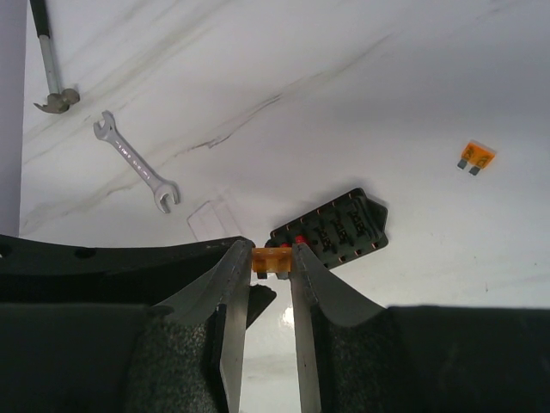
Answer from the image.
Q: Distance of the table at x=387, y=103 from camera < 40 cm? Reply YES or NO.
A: YES
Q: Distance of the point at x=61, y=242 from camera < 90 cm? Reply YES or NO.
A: YES
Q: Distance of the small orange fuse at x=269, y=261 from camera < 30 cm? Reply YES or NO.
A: YES
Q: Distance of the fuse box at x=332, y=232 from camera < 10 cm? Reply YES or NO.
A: NO
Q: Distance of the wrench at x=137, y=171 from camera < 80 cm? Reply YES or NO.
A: YES
